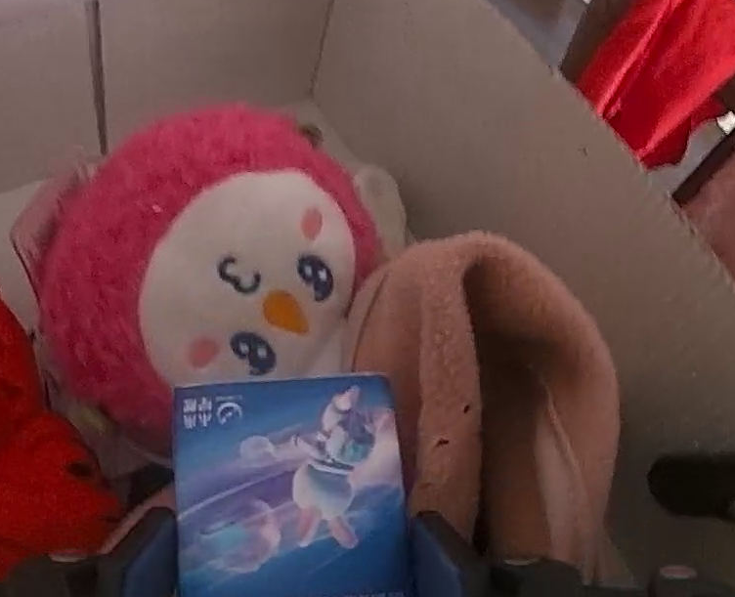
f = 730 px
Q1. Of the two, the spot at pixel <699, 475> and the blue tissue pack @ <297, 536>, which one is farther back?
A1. It would be the spot at pixel <699, 475>.

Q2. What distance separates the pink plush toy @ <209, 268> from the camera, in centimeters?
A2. The pink plush toy @ <209, 268> sits about 17.4 cm away.

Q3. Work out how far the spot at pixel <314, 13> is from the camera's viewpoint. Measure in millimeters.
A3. Roughly 280 mm.

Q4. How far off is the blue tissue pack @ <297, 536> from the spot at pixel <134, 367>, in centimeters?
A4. Somewhere around 6.6 cm.

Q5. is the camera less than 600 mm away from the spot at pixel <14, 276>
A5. yes

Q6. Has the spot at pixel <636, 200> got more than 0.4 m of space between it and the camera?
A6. no

